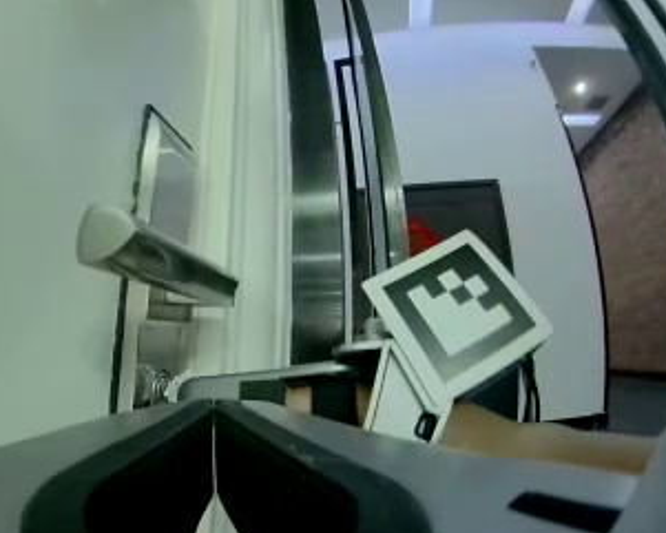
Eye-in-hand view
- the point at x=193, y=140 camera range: 27.3cm
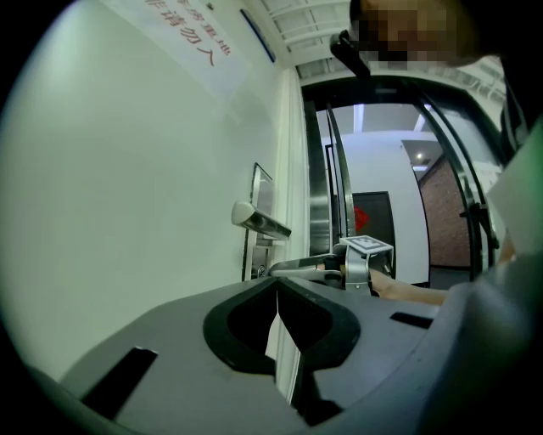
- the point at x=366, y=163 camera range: 357.9cm
